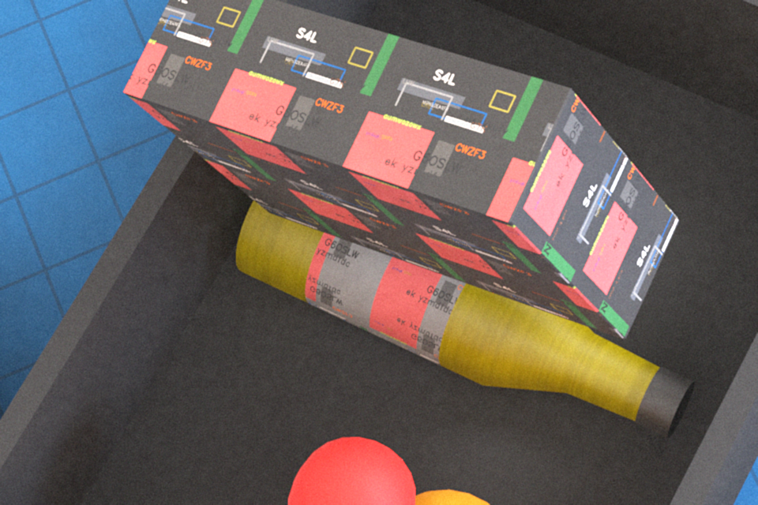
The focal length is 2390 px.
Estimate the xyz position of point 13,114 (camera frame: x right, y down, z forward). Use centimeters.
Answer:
(-19.7, -7.4, 128.5)

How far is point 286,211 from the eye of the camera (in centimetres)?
115.1

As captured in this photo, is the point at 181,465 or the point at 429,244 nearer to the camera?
the point at 429,244

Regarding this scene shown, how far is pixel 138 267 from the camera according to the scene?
1127mm

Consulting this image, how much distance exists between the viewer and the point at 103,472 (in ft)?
3.923

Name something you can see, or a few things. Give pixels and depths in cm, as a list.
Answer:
- bottle [459,322]: 114.8 cm

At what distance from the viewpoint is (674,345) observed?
1192 mm

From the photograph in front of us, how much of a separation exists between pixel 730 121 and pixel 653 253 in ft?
0.622

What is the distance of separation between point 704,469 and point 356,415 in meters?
0.216

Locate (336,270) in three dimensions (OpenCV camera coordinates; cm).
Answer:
(-2.1, 0.9, 116.7)

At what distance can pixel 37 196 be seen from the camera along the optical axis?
49.76 inches

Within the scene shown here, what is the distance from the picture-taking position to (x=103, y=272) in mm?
1110

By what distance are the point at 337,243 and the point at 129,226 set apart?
0.108 metres

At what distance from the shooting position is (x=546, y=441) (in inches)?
46.40

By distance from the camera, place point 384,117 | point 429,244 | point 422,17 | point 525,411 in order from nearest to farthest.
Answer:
1. point 384,117
2. point 429,244
3. point 525,411
4. point 422,17

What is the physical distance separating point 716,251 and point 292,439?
9.23 inches

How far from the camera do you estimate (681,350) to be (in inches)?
46.85

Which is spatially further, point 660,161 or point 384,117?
point 660,161
